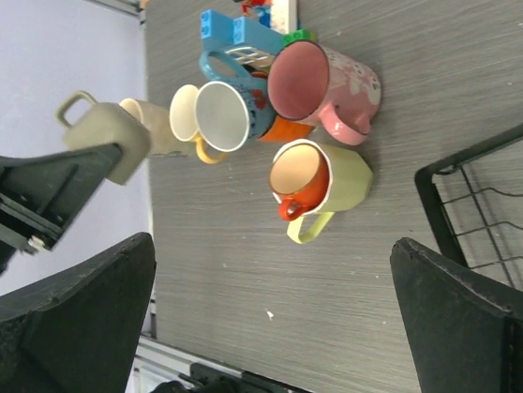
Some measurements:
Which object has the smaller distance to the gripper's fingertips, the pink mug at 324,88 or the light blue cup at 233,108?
pink mug
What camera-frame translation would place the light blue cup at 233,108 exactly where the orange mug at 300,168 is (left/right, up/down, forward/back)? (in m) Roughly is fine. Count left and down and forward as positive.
(-0.08, 0.07, -0.04)
